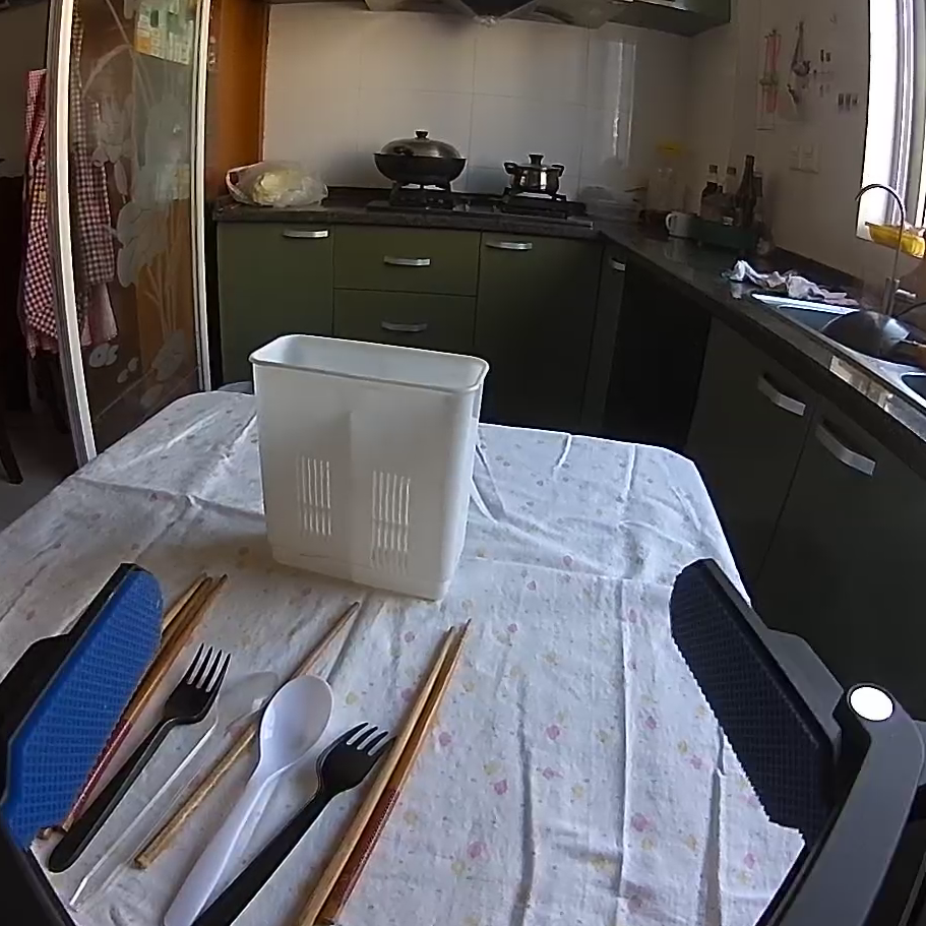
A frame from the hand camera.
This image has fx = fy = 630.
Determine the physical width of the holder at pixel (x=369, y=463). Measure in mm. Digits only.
142
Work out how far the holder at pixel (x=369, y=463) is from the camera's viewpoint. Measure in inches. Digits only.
15.3
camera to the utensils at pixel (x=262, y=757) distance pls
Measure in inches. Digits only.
11.2
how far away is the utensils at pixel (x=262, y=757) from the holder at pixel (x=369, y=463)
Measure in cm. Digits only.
18.8
